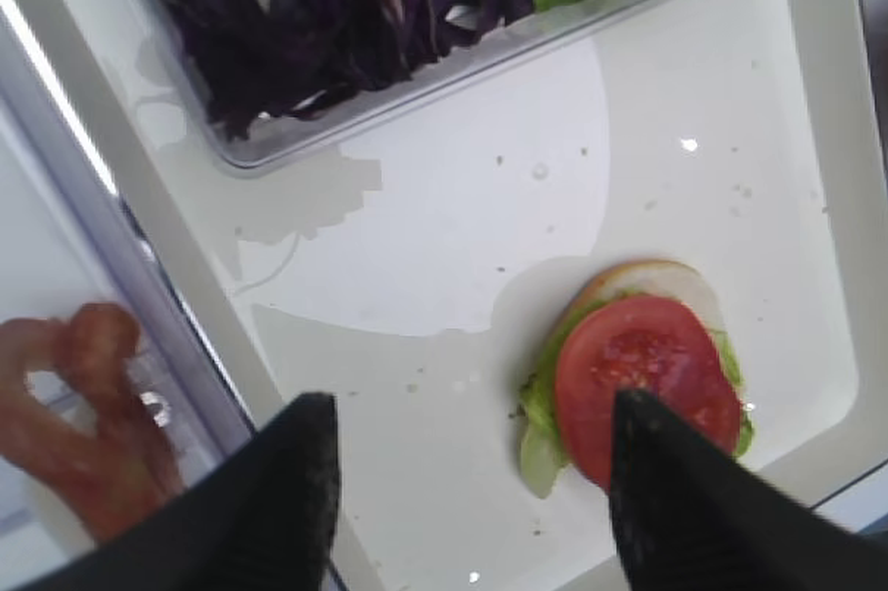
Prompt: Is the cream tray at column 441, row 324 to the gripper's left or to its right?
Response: Left.

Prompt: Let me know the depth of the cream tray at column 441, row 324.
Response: 26.2 centimetres.

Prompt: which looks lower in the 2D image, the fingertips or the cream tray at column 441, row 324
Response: The fingertips.

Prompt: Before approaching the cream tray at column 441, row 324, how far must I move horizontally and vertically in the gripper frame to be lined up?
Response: 1.1 centimetres left, then 4.2 centimetres down.

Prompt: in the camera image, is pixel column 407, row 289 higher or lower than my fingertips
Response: Higher.

